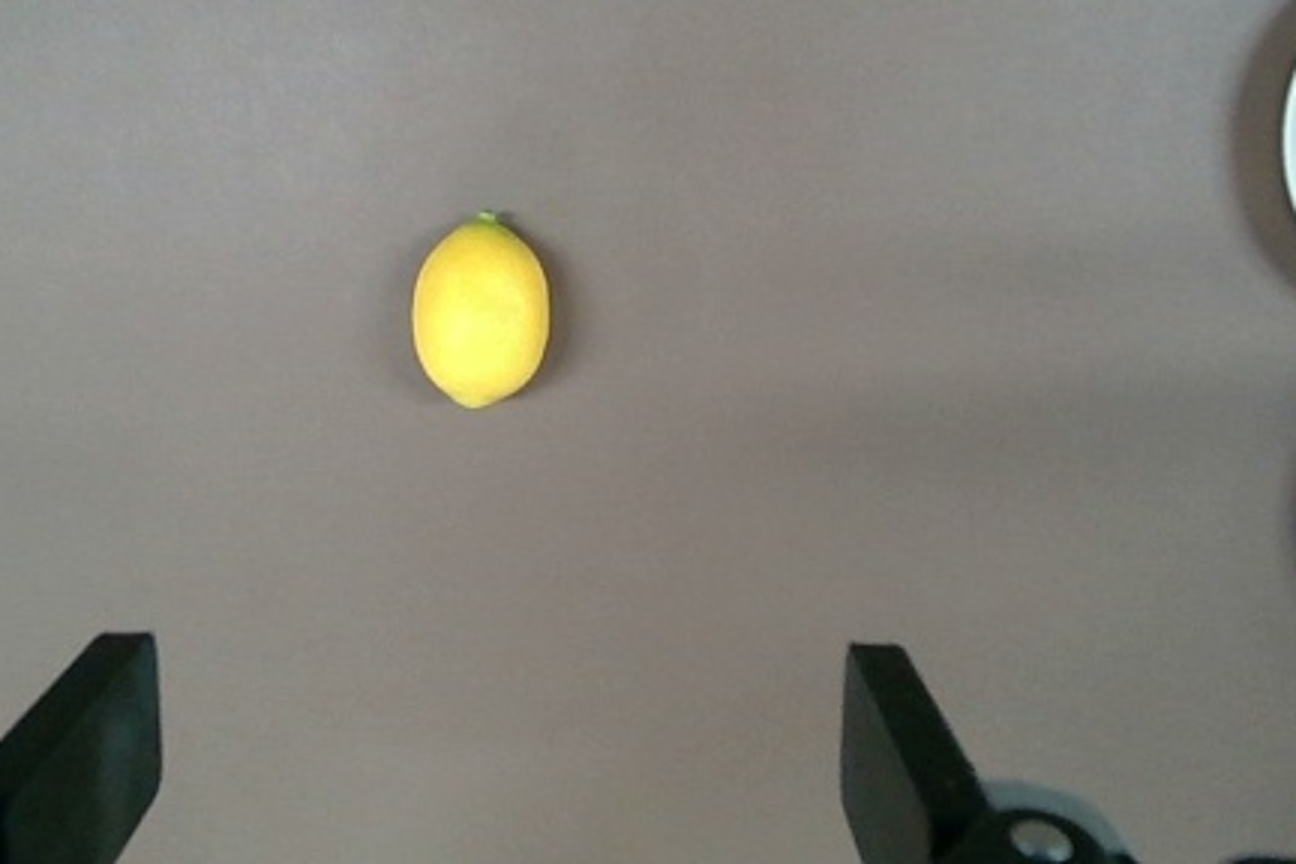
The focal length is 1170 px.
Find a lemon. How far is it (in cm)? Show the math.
Location: (484, 280)
Endpoints: (481, 214), (481, 406)
Size in the image = 406 - 214 = 192 px
True size: about 9.1 cm
Depth = focal length * true size / size in the image = 1170 * 9.1 / 192 = 55.5 cm
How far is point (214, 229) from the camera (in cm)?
58.8
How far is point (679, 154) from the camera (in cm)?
57.4
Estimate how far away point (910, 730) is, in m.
0.127
